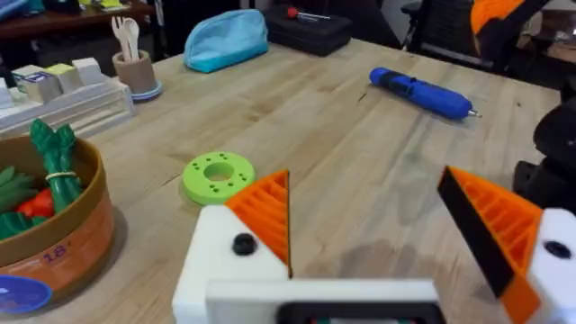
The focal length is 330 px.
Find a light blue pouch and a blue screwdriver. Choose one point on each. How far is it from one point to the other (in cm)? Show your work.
Light blue pouch: at (227, 40), depth ≈ 69.8 cm
Blue screwdriver: at (435, 98), depth ≈ 59.1 cm
Gap in the image plane ≈ 42.0 cm
Depth gap = 69.8 - 59.1 = 10.7 cm
Distance = √(gap in the image plane² + depth gap²) = √(42.0² + 10.7²) = 43.3 cm
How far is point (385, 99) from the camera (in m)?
0.65
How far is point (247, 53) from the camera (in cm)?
73.6
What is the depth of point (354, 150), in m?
0.50
